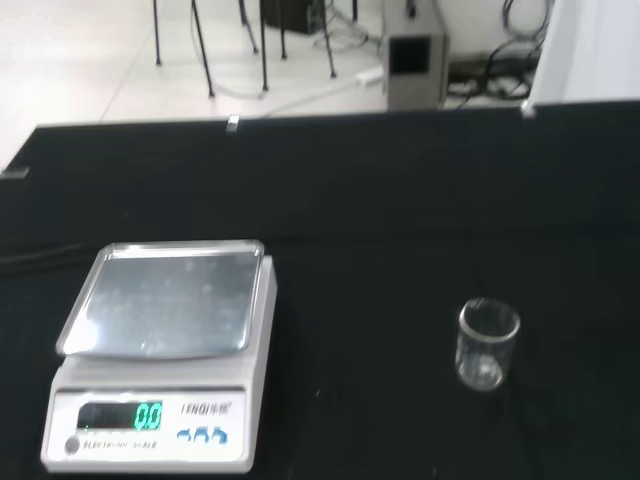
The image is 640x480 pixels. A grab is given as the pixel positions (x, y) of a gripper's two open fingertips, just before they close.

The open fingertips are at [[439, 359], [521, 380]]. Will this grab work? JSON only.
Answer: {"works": false, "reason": "slips"}

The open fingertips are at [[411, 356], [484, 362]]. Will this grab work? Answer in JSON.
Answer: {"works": false, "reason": "finger_hits_object"}

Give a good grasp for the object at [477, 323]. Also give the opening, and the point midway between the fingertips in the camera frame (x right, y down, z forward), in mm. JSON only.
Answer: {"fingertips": [[446, 329], [525, 346]], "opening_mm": 74, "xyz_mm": [158, 94, 594]}

